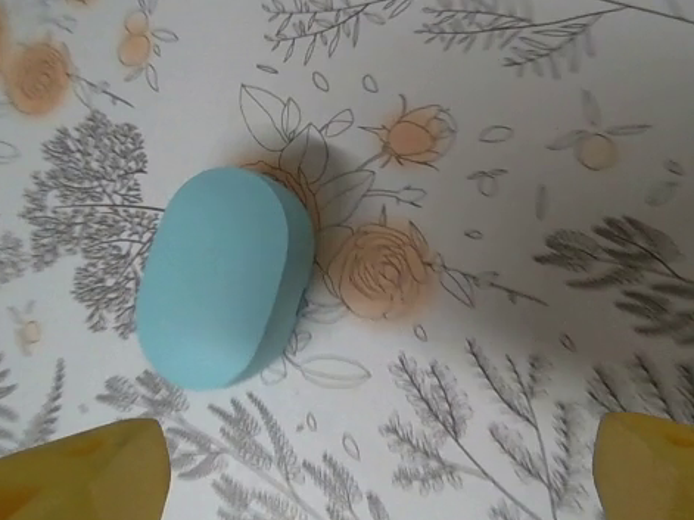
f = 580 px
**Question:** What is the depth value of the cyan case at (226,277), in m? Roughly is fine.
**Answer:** 0.15

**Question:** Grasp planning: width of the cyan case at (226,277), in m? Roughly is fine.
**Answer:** 0.04

